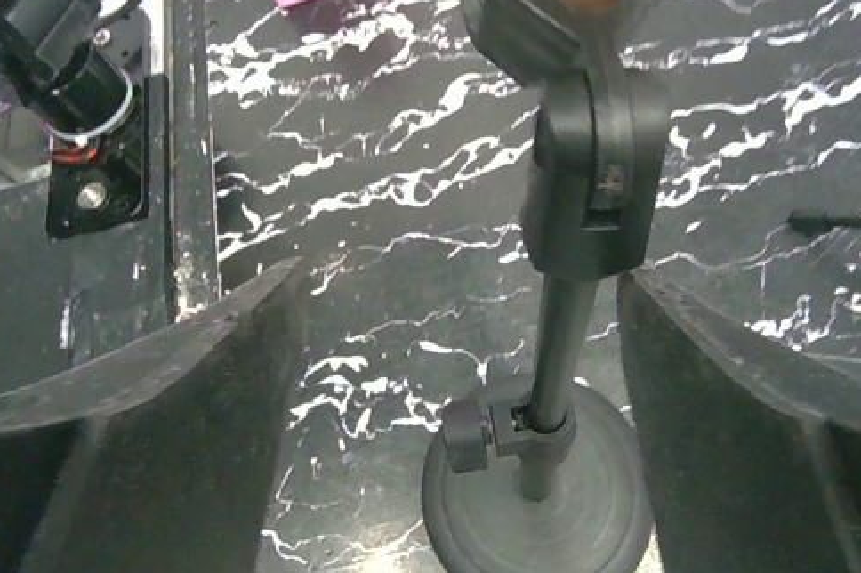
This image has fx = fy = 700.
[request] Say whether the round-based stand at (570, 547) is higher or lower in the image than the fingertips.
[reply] In the image, the round-based stand at (570, 547) appears lower than the fingertips.
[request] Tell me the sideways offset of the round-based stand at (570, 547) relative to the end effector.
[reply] From here, 52 mm right.
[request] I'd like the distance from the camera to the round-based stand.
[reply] 339 mm from the camera.
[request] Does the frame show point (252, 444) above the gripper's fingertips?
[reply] No.
